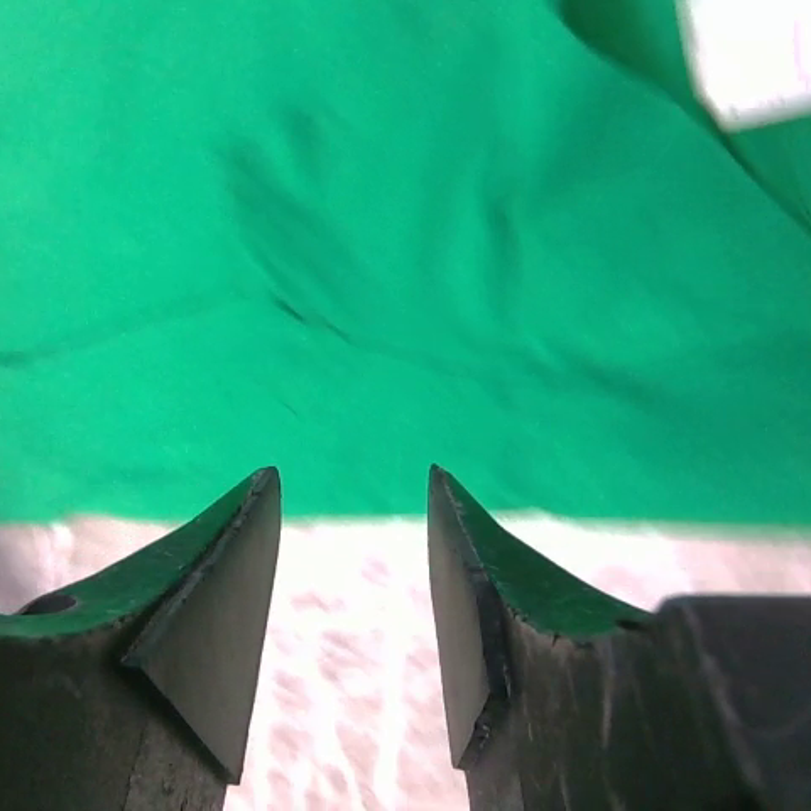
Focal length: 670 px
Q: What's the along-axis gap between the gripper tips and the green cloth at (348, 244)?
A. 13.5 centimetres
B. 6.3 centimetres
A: A. 13.5 centimetres
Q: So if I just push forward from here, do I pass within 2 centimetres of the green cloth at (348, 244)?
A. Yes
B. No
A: B. No
